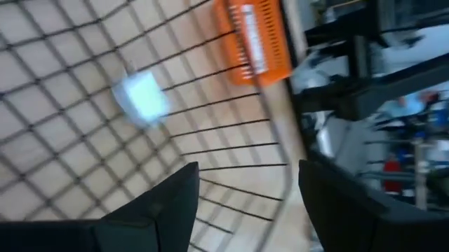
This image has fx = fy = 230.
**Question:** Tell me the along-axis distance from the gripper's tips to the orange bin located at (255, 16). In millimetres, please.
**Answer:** 314 millimeters.

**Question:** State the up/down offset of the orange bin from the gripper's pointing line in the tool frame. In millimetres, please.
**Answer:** Up 102 millimeters.

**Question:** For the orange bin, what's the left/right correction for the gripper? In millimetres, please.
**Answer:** Right 35 millimeters.

